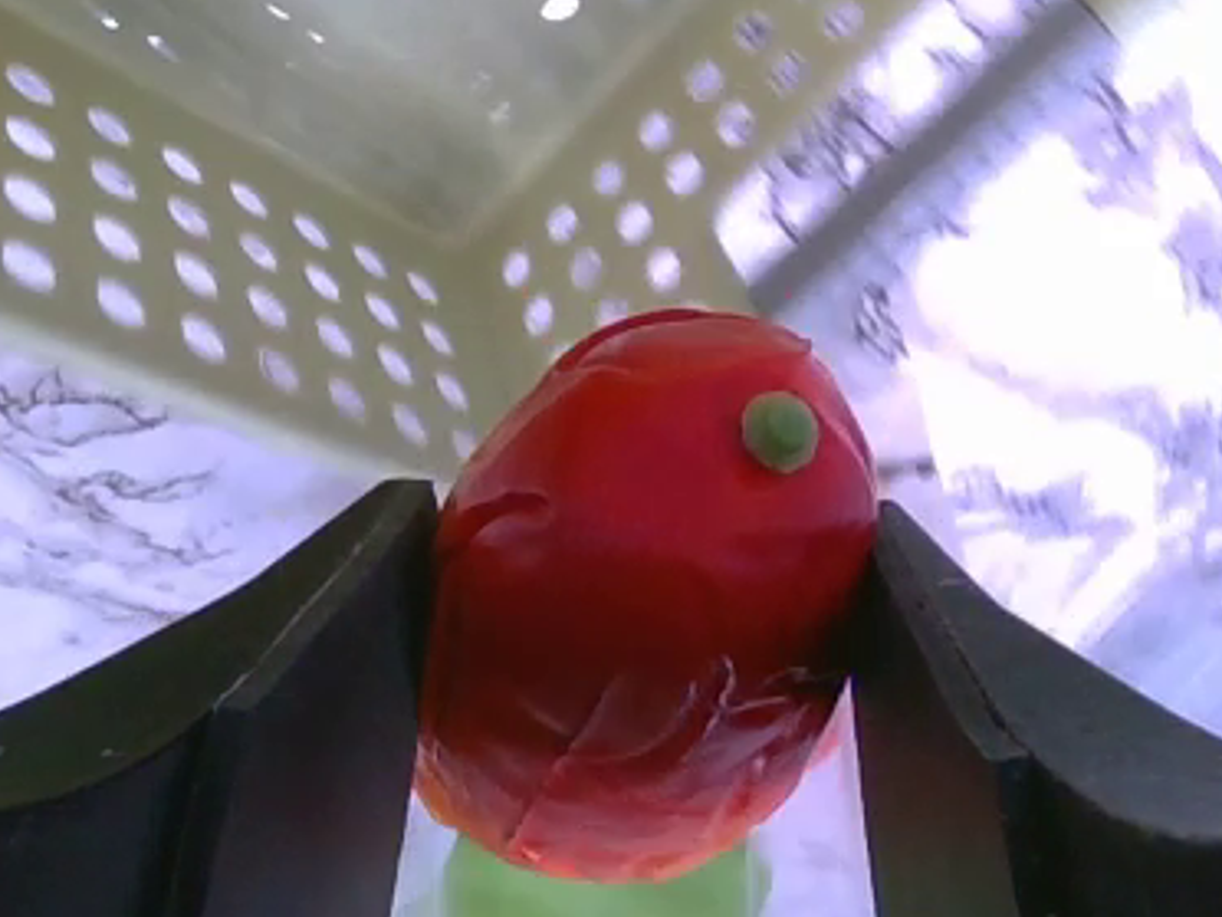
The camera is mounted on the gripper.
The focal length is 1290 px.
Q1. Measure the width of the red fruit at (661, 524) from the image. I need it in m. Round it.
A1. approx. 0.04 meters

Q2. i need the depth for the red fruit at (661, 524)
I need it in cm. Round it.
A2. approx. 12 centimeters

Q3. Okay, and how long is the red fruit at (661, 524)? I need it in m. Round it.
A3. approx. 0.06 meters

